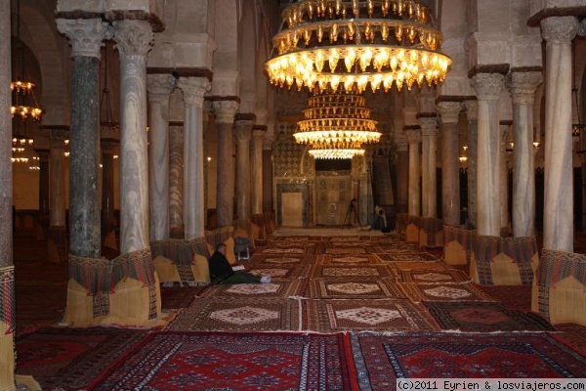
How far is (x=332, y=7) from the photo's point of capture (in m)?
6.62

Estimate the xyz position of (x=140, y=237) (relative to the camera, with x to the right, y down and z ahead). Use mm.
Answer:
(-1587, 431, 6449)

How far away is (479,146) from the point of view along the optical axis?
9.00 m

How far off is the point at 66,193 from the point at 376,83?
13.7 meters

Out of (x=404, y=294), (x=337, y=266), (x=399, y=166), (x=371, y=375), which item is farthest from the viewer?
(x=399, y=166)

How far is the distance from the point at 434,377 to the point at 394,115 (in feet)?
53.9

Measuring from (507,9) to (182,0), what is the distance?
450cm

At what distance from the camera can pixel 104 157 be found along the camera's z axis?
48.6ft

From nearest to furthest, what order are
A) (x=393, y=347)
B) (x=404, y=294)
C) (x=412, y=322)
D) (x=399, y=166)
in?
(x=393, y=347) → (x=412, y=322) → (x=404, y=294) → (x=399, y=166)

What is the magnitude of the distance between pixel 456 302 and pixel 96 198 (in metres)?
4.17

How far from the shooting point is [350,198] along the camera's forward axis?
71.0ft

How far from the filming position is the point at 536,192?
749 inches

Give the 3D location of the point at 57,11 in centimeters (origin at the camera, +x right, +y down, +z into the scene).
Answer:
(-236, -184, 621)

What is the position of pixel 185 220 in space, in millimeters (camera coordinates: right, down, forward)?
(-1622, 374, 9336)

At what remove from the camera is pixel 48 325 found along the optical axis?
19.9 feet

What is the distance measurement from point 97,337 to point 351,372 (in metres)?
2.51

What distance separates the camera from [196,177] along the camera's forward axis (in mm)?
9328

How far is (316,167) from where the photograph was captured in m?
21.8

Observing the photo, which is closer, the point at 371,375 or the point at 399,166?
the point at 371,375

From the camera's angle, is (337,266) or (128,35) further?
(337,266)

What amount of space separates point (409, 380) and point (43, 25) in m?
9.93

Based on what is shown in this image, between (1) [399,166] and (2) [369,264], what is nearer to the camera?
(2) [369,264]

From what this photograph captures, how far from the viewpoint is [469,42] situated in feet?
29.1
